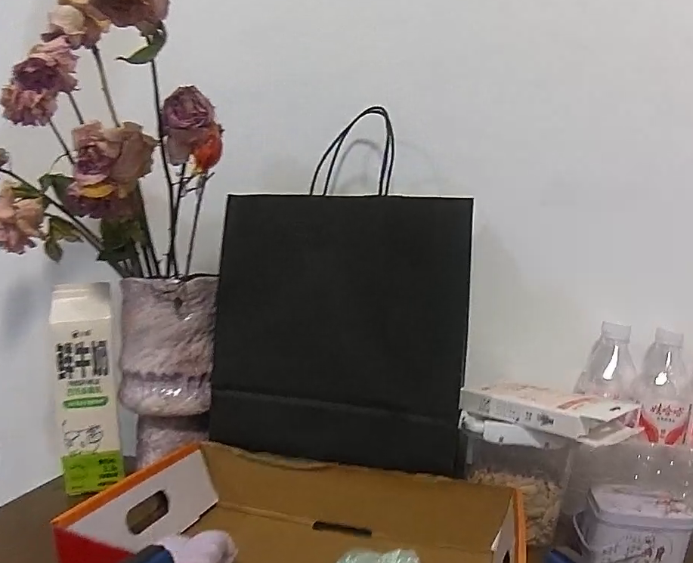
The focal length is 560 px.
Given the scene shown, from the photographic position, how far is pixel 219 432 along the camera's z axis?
1.820 feet

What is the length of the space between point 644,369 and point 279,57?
0.556m

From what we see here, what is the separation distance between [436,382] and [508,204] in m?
0.224

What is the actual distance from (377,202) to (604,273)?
10.13 inches

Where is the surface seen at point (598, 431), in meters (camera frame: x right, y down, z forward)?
(0.220, 0.121, 0.439)

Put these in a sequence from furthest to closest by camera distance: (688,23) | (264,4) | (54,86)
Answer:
1. (264,4)
2. (688,23)
3. (54,86)

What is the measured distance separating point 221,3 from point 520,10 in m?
0.377

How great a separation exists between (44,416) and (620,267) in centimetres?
81.7

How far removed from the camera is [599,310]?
56.4cm

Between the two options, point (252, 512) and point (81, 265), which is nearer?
point (252, 512)

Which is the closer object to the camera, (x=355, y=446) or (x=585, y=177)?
(x=355, y=446)

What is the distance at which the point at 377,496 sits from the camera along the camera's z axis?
0.495 meters

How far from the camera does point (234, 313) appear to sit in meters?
0.556

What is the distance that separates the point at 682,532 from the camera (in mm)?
413

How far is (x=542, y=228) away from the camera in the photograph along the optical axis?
58.1 centimetres

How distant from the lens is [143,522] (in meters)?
0.432

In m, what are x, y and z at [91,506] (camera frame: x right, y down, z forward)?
(-0.201, 0.165, 0.378)

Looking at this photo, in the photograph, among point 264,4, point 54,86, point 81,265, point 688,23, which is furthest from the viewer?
point 81,265

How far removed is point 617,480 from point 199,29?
747 mm

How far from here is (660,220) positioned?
54.5 centimetres

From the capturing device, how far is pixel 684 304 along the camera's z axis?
0.537 metres

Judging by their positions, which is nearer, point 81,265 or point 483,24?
point 483,24

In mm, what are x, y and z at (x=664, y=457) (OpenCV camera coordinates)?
(331, 165, 492)
